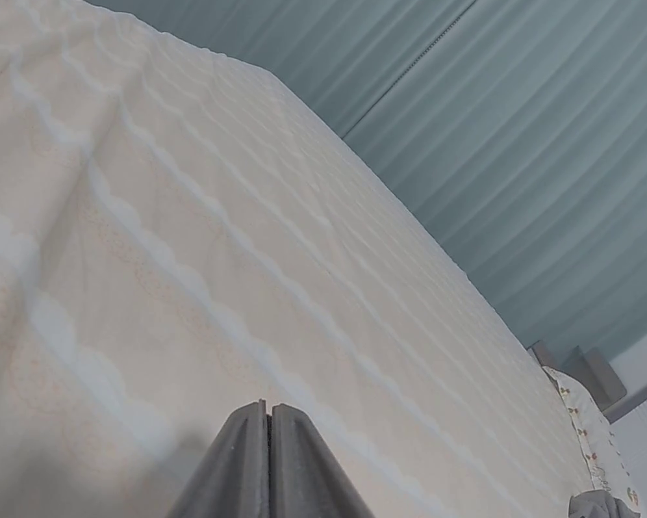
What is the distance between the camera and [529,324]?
4.794 feet

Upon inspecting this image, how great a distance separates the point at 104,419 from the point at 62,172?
0.417 feet

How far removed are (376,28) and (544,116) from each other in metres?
0.733

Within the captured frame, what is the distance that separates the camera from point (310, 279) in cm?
27.7

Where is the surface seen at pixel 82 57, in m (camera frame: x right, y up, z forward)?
(-0.210, 0.181, 0.221)

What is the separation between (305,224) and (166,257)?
0.190 meters

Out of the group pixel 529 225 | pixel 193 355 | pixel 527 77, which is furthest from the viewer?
pixel 529 225

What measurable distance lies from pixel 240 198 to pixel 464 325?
0.496 metres

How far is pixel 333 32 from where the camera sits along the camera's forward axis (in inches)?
46.10

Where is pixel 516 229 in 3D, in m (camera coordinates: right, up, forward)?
(0.803, 0.112, 1.325)

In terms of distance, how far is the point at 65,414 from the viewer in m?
0.085

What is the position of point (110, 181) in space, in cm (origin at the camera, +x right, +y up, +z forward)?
(-12.2, 4.4, 16.7)

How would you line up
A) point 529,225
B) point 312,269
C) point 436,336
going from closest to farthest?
point 312,269
point 436,336
point 529,225

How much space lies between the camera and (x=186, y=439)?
0.116m

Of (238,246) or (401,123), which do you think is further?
(401,123)

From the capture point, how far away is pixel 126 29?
13.97 inches

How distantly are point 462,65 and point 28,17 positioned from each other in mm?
1340

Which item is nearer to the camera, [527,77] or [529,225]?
[527,77]

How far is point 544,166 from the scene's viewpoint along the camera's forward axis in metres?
1.211

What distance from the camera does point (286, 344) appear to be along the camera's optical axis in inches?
7.95

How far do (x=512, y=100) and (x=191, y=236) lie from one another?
1381 millimetres

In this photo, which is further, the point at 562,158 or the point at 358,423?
the point at 562,158

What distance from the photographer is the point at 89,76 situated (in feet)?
0.700
